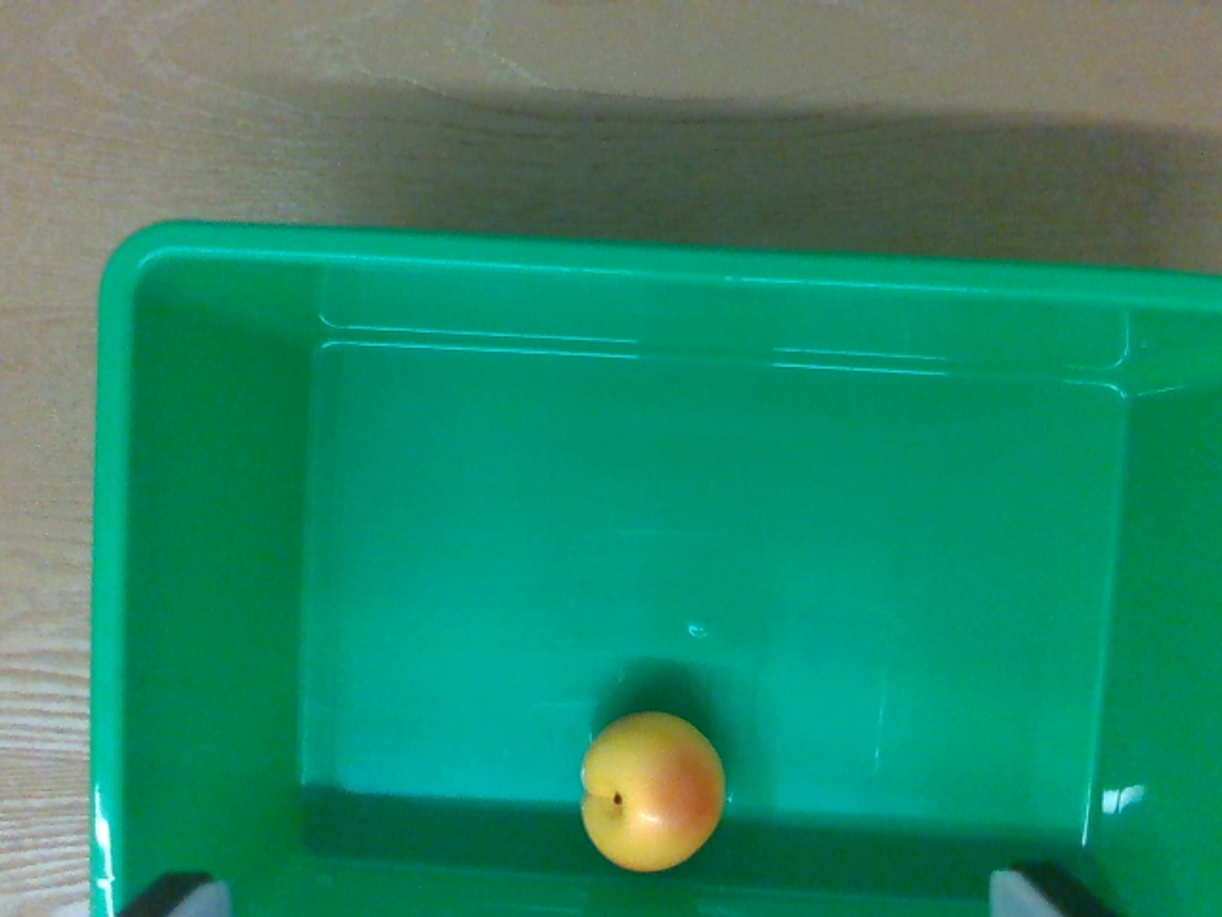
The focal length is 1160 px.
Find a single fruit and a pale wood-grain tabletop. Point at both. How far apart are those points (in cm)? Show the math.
Single fruit: at (653, 791), depth ≈ 46.0 cm
Pale wood-grain tabletop: at (573, 98), depth ≈ 49.0 cm
Offset in the image plane ≈ 28.4 cm
Depth offset = 49.0 - 46.0 = 3.0 cm
Distance = √(offset in the image plane² + depth offset²) = √(28.4² + 3.0²) = 28.6 cm
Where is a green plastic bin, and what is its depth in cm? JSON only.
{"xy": [201, 574], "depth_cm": 42.9}
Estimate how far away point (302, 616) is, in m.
0.507
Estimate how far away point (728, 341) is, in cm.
47.6
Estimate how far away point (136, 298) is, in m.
0.379
